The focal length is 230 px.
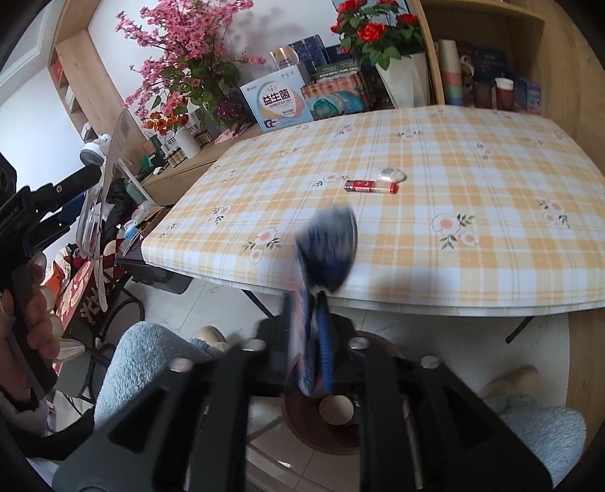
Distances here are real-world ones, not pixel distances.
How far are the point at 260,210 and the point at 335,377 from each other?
0.387 m

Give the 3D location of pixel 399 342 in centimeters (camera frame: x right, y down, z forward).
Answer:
(29.3, 30.3, 62.3)

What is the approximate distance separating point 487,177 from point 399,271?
0.779ft

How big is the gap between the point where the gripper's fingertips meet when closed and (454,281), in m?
0.182

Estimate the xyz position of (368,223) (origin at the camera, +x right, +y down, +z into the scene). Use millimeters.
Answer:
(90, -27, 311)

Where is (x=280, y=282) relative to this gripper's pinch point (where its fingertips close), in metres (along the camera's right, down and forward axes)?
(-0.032, 0.017, 0.187)

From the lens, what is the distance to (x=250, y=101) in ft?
2.694

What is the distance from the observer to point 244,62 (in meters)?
0.847

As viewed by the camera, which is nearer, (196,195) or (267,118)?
(196,195)

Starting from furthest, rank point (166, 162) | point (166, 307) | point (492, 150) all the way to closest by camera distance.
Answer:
point (166, 162) → point (166, 307) → point (492, 150)

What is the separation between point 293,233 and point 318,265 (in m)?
0.229

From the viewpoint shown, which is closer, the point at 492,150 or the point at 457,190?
the point at 457,190

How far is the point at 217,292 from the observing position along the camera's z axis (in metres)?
1.048

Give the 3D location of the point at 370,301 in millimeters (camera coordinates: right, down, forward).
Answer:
(77, 67, 254)

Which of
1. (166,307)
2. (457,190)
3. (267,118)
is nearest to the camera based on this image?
(457,190)

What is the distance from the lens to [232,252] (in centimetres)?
37.7

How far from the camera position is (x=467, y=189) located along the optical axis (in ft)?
0.922

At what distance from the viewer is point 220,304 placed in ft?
3.241

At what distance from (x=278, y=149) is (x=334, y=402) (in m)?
0.701

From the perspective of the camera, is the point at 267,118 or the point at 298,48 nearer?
the point at 298,48

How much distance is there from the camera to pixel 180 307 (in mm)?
1073

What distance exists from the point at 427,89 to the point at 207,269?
77.7cm

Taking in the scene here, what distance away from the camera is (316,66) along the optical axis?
715 millimetres

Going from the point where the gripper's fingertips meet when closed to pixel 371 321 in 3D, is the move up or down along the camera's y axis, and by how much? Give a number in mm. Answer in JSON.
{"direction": "down", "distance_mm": 218}

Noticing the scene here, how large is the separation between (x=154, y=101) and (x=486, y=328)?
1.682m

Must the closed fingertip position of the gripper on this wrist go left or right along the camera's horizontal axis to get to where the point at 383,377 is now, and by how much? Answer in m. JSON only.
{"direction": "right", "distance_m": 0.024}

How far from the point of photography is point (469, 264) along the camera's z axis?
0.694ft
